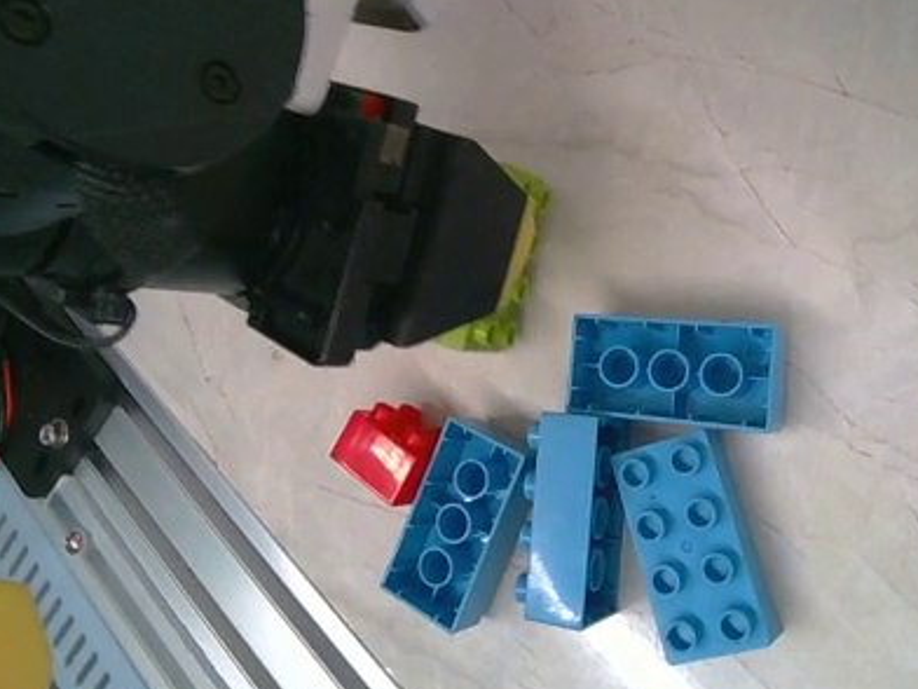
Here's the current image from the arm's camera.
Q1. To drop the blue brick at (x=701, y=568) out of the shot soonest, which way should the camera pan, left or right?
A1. Left

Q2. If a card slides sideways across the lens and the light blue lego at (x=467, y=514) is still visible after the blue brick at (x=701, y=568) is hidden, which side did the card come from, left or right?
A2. Right

